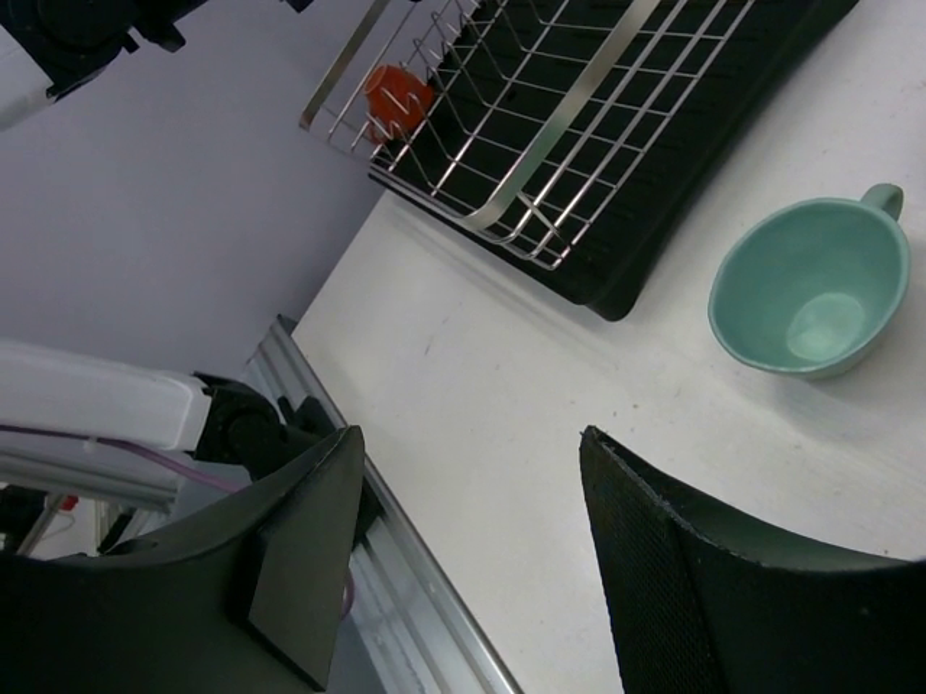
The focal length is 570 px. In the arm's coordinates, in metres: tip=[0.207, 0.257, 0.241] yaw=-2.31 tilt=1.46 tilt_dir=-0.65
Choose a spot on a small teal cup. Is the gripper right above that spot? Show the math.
Small teal cup: pixel (808, 289)
Spot straight below the gripper: (756, 561)
Gap right in the image ≈ 0.068 m
Gap up in the image ≈ 0.136 m
Image right, in the arm's axes = (cos(yaw), sin(yaw)) = (cos(-2.31), sin(-2.31)) = (-0.674, -0.739)
Image up, in the arm's axes = (-sin(yaw), cos(yaw)) = (0.739, -0.674)
Move = gap right × image right + gap up × image up = 0.068 × (-0.674, -0.739) + 0.136 × (0.739, -0.674) = (0.055, -0.142) m
Target = tip + move = (0.207, 0.257) + (0.055, -0.142) = (0.262, 0.115) m
Distance to move = √(0.055² + (-0.142)²) = 0.152 m
Lined up (within 0.02 m)? 0.152 ≥ 0.02, so no
